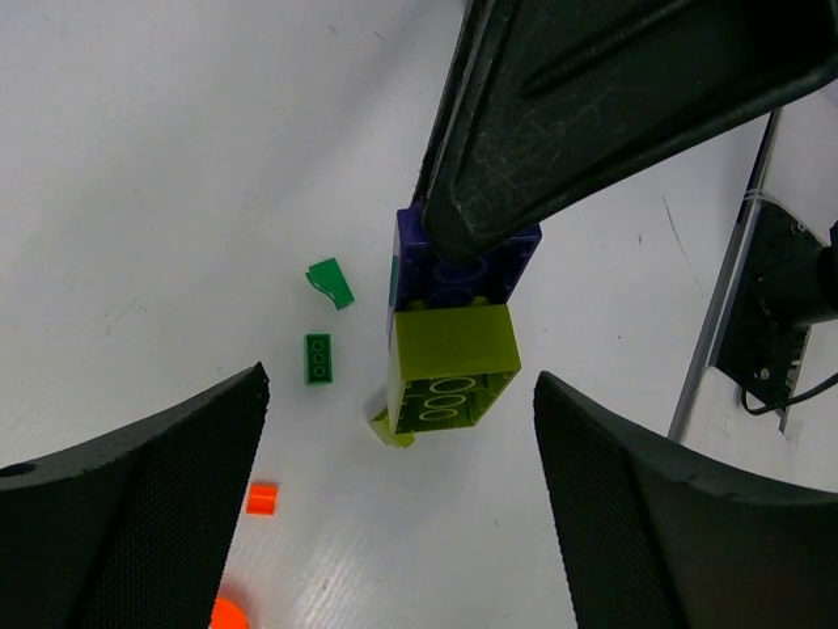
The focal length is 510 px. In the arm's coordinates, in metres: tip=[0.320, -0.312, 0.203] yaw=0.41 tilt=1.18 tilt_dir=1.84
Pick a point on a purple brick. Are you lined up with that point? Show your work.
Purple brick: pixel (423, 278)
Where the gripper would land if lowered vertically: (396, 378)
Offset right in the picture ≈ -0.004 m
Offset up in the picture ≈ 0.018 m
Picture right, in the arm's axes = (cos(yaw), sin(yaw)) = (cos(0.41), sin(0.41)) = (0.917, 0.399)
Picture up, in the arm's axes = (-sin(yaw), cos(yaw)) = (-0.399, 0.917)
Move = offset right × picture right + offset up × picture up = -0.004 × (0.917, 0.399) + 0.018 × (-0.399, 0.917) = (-0.011, 0.015) m
Goal = tip + move = (0.320, -0.312) + (-0.011, 0.015) = (0.309, -0.297) m
Length of the move = √((-0.011)² + 0.015²) = 0.019 m
Lined up (within 0.02 m)? 0.019 < 0.02, so yes
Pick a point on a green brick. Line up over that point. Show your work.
Green brick: pixel (318, 343)
Where the gripper would land if lowered vertically: (396, 378)
Offset right in the picture ≈ -0.002 m
Offset up in the picture ≈ 0.049 m
Picture right, in the arm's axes = (cos(yaw), sin(yaw)) = (cos(0.41), sin(0.41)) = (0.917, 0.399)
Picture up, in the arm's axes = (-sin(yaw), cos(yaw)) = (-0.399, 0.917)
Move = offset right × picture right + offset up × picture up = -0.002 × (0.917, 0.399) + 0.049 × (-0.399, 0.917) = (-0.021, 0.044) m
Goal = tip + move = (0.320, -0.312) + (-0.021, 0.044) = (0.299, -0.268) m
Length of the move = √((-0.021)² + 0.044²) = 0.049 m
Lined up already (within 0.02 m)? 0.049 ≥ 0.02, so no
